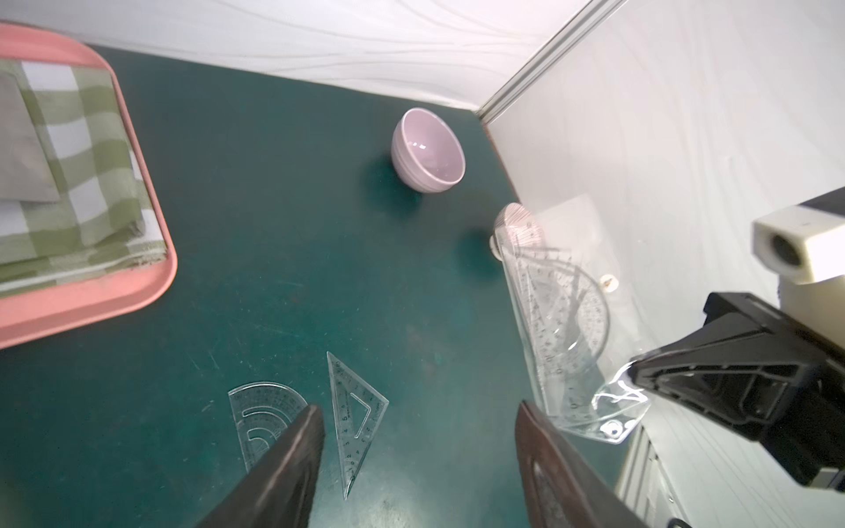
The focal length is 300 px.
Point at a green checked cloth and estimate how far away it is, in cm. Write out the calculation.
Pixel: (77, 151)
Endpoints: (82, 67), (82, 279)
Span in the image = 279 − 67 = 212 px
True span ≈ 16.1 cm
Depth = focal length × true span ÷ span in the image = 300 × 16.1 ÷ 212 = 22.8 cm
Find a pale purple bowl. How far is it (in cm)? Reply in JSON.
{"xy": [428, 152], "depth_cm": 45.1}
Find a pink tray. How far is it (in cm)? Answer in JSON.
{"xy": [151, 291], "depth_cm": 22.0}
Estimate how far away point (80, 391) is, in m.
0.189
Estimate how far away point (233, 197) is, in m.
0.288
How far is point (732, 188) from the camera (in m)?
0.464
